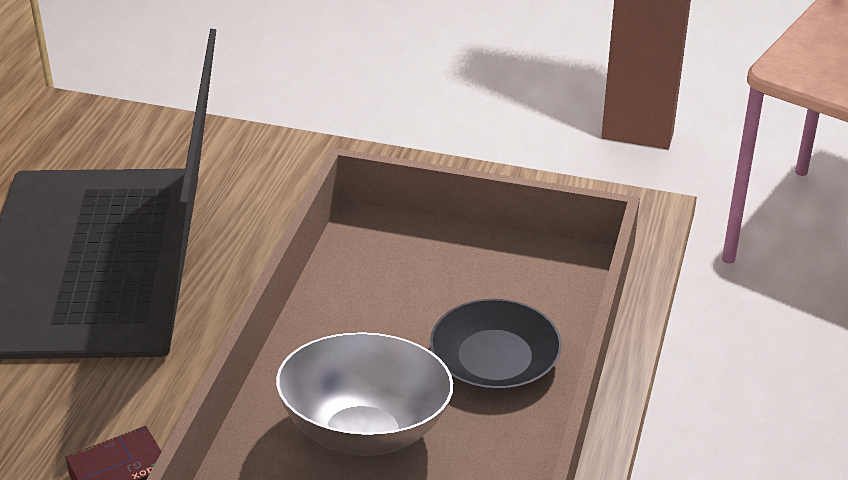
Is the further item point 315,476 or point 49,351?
point 49,351

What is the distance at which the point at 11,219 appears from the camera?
1.879m

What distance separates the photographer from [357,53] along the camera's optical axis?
3748 mm

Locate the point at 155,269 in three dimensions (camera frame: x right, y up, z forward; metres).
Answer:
(-0.329, -0.036, 1.800)

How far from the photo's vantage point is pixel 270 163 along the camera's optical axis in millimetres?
1995

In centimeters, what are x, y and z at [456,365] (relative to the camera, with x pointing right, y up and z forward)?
(3.7, -14.3, 167.0)

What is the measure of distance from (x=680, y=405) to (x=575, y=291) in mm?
1059

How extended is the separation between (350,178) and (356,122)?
161.8cm

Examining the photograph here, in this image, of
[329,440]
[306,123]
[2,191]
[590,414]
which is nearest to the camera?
[329,440]

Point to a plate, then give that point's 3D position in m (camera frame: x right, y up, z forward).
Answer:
(496,343), at (0.084, -0.120, 1.706)

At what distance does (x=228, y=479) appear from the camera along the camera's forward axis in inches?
60.91

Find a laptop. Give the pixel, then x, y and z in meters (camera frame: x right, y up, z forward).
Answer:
(97,255), at (-0.405, -0.019, 1.822)

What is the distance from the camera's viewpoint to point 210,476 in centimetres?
155.0

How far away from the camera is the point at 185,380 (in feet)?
5.470

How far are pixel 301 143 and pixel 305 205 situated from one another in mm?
252

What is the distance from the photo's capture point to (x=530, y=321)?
67.65 inches

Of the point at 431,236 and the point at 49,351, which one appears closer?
the point at 49,351

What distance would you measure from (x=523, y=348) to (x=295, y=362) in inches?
10.84

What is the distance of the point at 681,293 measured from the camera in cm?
302.0
